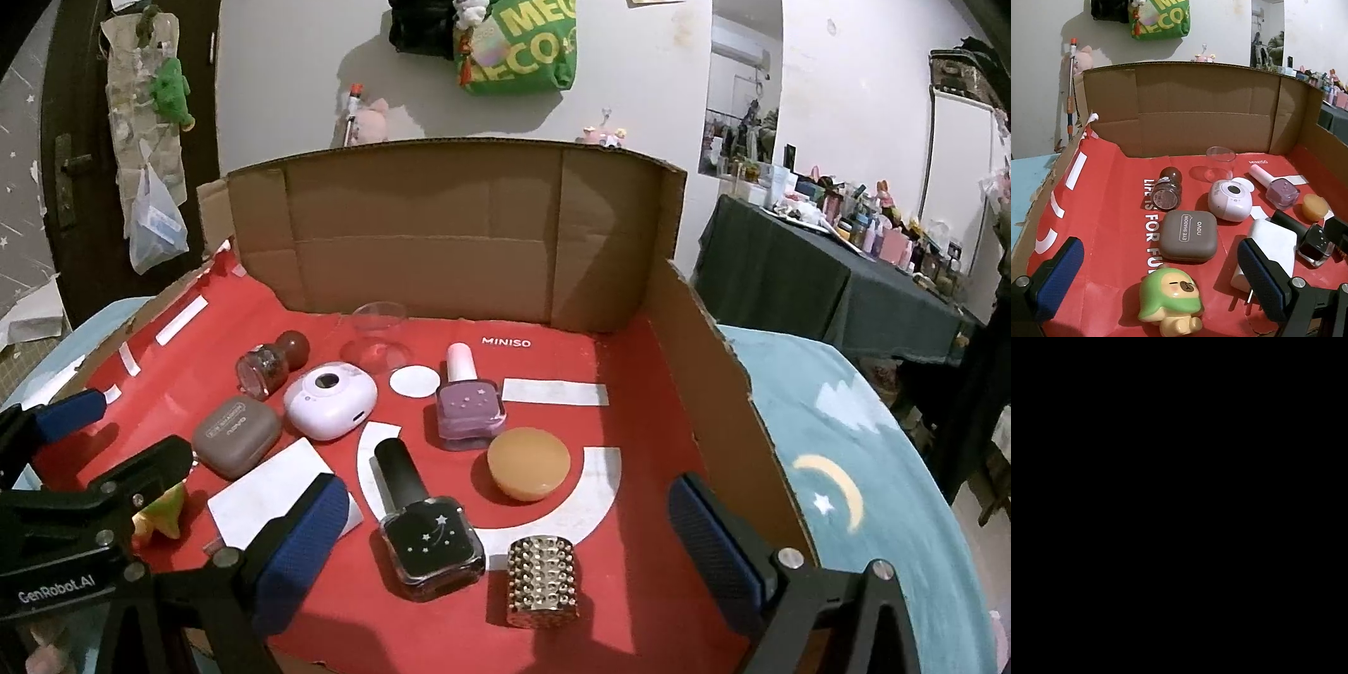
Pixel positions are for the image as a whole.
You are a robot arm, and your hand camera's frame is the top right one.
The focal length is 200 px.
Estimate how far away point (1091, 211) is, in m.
0.177
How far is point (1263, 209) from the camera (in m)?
0.200
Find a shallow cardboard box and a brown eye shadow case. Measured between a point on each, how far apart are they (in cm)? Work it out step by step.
Shallow cardboard box: pixel (1193, 107), depth ~ 25.6 cm
Brown eye shadow case: pixel (1189, 236), depth ~ 15.4 cm
Difference across the image ~ 14.8 cm
Depth difference = 25.6 - 15.4 = 10.2 cm
Total distance = sqrt(difference across the image**2 + depth difference**2) = sqrt(14.8**2 + 10.2**2) = 18.0 cm
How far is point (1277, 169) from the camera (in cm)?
26.8
